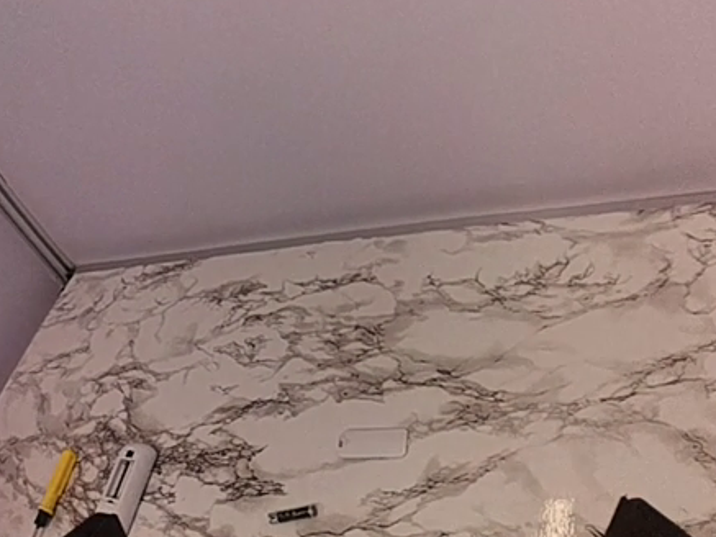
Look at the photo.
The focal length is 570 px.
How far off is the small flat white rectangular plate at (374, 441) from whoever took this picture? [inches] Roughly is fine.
Approx. 19 in.
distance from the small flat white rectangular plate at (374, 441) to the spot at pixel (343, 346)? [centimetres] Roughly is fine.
Approx. 12 cm.
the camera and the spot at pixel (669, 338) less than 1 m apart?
Yes.
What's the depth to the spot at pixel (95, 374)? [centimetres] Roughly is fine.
Approx. 68 cm.
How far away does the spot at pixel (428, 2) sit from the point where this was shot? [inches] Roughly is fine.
Approx. 19 in.
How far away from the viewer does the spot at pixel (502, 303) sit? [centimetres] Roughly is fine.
Approx. 53 cm.
